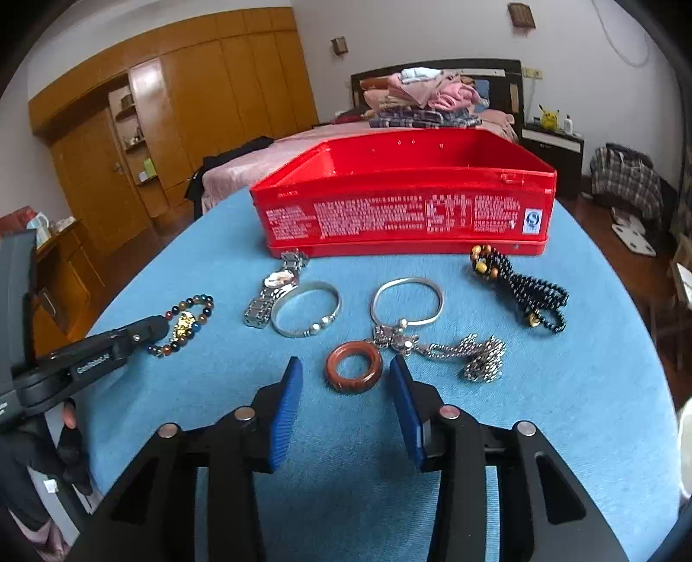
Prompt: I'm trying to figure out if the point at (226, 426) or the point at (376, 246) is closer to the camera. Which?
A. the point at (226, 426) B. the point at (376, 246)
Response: A

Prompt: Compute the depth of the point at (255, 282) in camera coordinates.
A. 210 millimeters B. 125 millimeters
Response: A

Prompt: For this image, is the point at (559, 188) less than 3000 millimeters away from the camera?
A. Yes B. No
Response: A

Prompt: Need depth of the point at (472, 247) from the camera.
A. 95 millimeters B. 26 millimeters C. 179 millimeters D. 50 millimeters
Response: C

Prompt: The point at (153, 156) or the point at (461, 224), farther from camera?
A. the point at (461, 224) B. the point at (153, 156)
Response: B

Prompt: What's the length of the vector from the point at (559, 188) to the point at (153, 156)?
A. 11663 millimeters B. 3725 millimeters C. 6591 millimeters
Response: B

